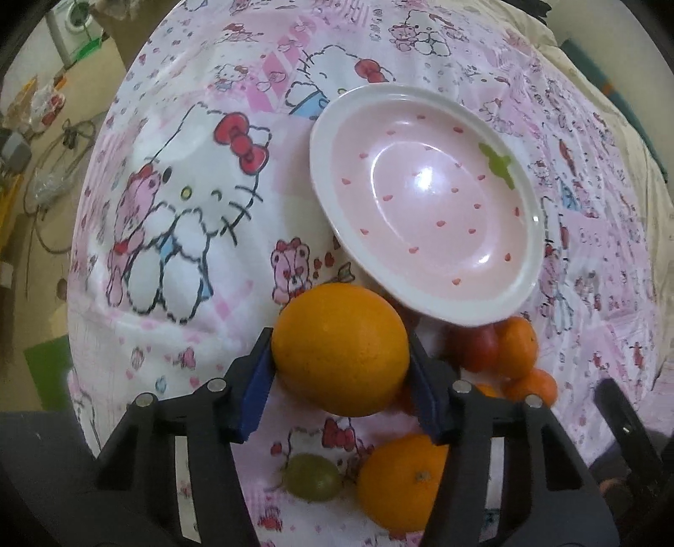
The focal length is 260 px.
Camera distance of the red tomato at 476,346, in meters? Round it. Its depth is about 0.14 meters.
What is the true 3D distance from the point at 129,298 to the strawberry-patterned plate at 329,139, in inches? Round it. I get 6 inches.
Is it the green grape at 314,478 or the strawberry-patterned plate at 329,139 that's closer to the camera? The green grape.
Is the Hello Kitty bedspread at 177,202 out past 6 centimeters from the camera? Yep.
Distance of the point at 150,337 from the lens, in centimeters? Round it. Approximately 10 centimeters.
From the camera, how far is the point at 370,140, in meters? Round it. It's 0.18 meters away.
